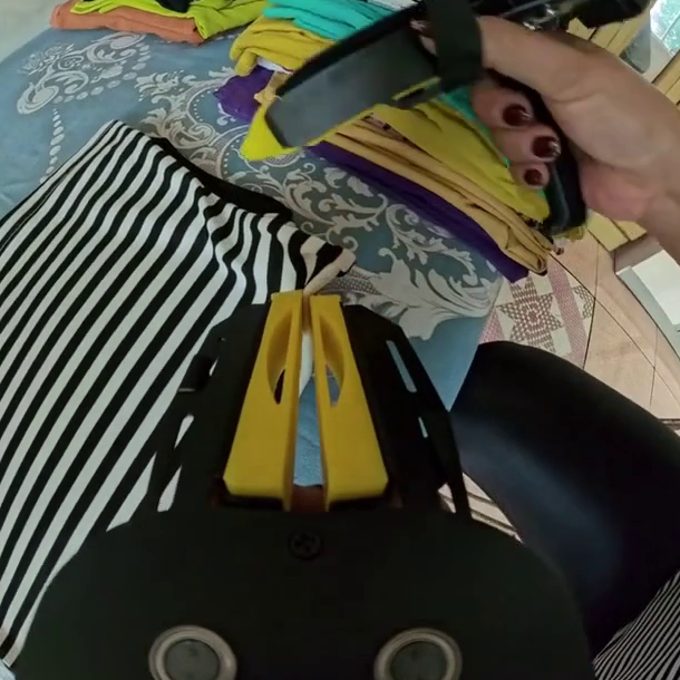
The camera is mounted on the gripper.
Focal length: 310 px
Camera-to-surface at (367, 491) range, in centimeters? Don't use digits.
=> Seven centimetres
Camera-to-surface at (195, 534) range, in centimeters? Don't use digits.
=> Five centimetres
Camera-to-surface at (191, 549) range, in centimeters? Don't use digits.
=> Five centimetres
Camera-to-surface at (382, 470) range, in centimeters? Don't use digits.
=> Seven centimetres
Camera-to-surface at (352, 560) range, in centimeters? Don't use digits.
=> Five centimetres
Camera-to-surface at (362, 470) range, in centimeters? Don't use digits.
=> Seven centimetres
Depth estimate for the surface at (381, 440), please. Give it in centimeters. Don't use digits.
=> Eight centimetres
